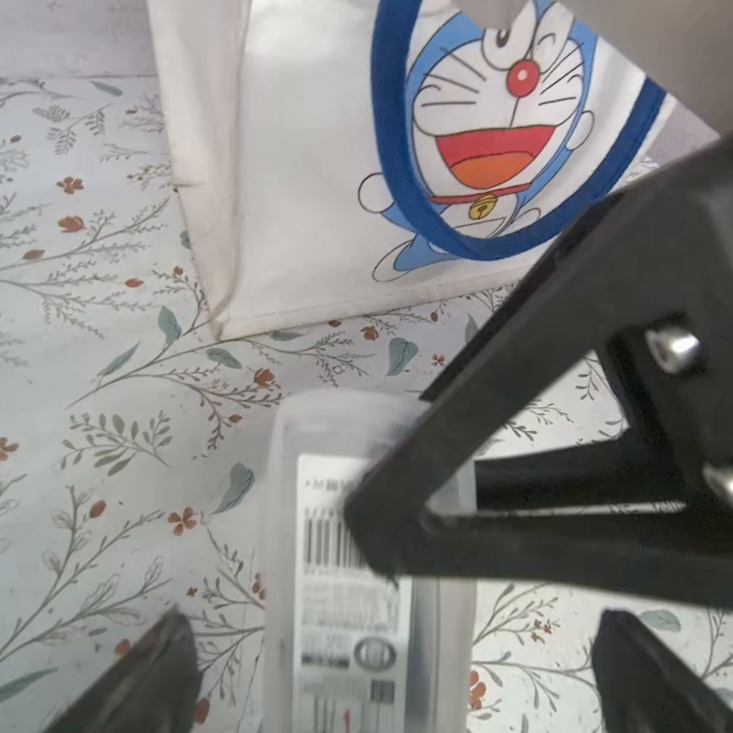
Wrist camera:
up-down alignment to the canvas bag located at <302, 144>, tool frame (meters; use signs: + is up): 0.063
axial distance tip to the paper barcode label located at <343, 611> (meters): 0.009
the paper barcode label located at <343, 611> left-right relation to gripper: left
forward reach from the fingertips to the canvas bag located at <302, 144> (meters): 0.188
